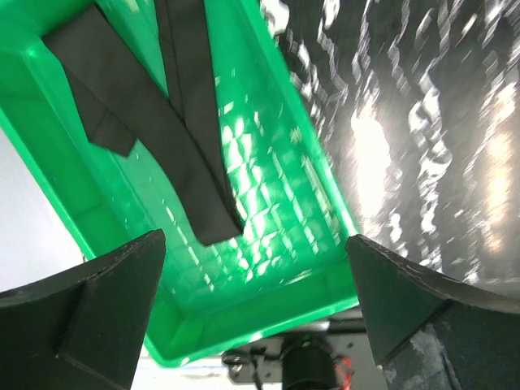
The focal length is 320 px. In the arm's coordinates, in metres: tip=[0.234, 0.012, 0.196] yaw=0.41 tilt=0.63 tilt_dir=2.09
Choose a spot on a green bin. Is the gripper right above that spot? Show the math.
Green bin: pixel (280, 276)
Spot straight below the gripper: (274, 174)
Offset right in the image ≈ 0.009 m
Offset up in the image ≈ -0.116 m
Image right, in the arm's axes = (cos(yaw), sin(yaw)) = (cos(0.41), sin(0.41)) = (0.917, 0.399)
Image up, in the arm's axes = (-sin(yaw), cos(yaw)) = (-0.399, 0.917)
Move = offset right · image right + offset up · image up = 0.009 · (0.917, 0.399) + (-0.116) · (-0.399, 0.917) = (0.055, -0.103) m
Target = tip + move = (0.234, 0.012) + (0.055, -0.103) = (0.289, -0.091) m
Distance to move = √(0.055² + (-0.103)²) = 0.117 m
Lined up (within 0.02 m)? 0.117 ≥ 0.02, so no
